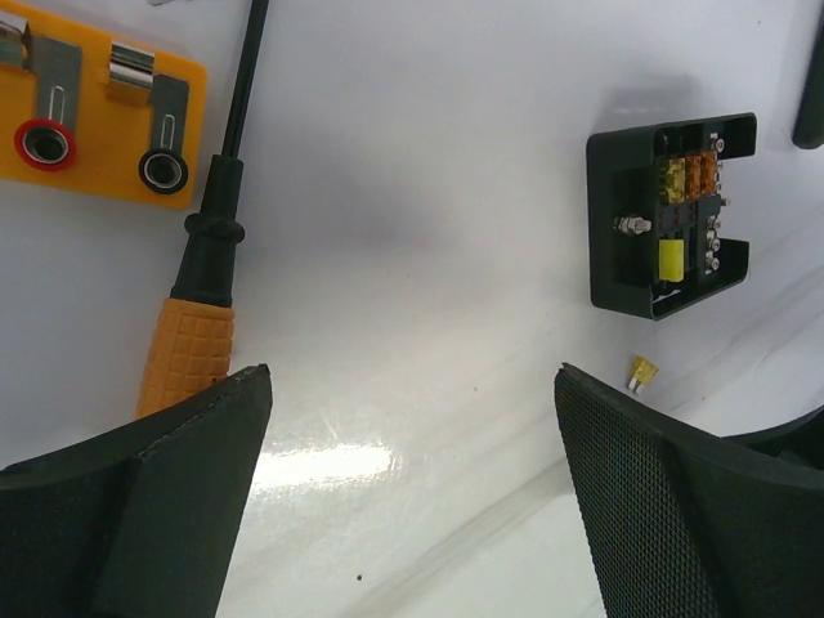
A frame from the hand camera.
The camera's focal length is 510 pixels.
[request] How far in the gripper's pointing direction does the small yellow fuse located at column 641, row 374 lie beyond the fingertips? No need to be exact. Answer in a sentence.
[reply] The axial distance from the jaws to the small yellow fuse located at column 641, row 374 is 72 mm.
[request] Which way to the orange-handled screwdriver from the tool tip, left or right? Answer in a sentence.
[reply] The orange-handled screwdriver lies to the gripper's left.
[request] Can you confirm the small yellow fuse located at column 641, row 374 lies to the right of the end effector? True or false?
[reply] true
